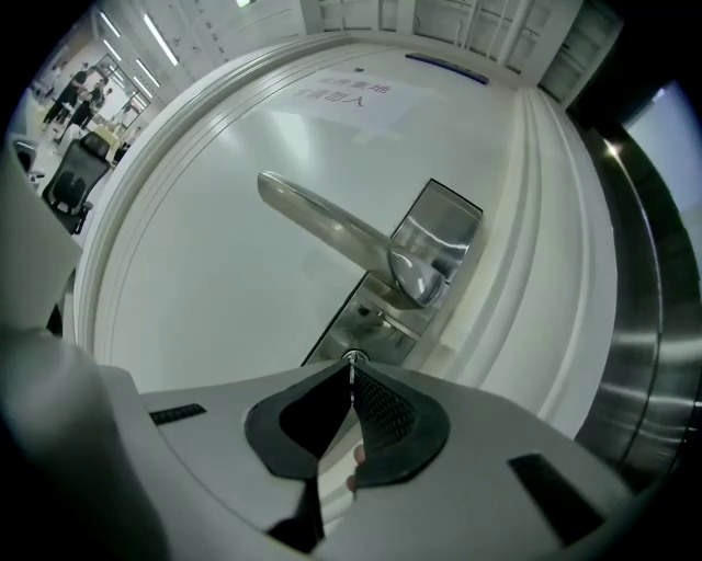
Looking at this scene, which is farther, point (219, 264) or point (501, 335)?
point (219, 264)

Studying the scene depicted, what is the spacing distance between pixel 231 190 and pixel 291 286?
0.561ft

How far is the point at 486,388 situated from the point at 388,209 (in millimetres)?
176

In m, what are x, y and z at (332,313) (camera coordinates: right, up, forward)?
(-0.017, -0.031, 0.141)

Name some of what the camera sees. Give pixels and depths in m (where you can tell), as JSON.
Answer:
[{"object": "round lock cylinder", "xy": [352, 355]}, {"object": "handle", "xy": [329, 225], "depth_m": 0.088}]

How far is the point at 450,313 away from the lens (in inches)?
5.16

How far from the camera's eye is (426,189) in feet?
0.51

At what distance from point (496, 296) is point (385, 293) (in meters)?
0.09

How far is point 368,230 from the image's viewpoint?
83 millimetres

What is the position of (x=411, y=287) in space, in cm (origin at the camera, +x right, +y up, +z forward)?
(2.9, -0.5, 7.9)

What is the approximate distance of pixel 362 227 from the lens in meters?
0.08

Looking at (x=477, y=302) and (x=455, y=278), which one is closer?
(x=477, y=302)

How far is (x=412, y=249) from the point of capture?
143 mm

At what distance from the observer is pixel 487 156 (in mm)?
163

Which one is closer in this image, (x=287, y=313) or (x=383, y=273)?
(x=383, y=273)

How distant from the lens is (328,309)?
0.466 ft

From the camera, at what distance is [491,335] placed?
0.10 meters

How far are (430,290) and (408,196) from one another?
0.401 ft
